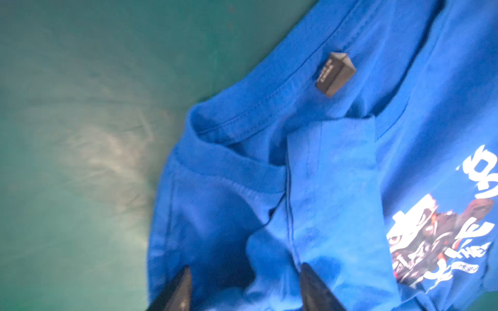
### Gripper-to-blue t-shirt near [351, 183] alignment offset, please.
6.3 centimeters to the right / 3.0 centimeters up

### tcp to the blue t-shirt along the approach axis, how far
Roughly 2.4 centimeters

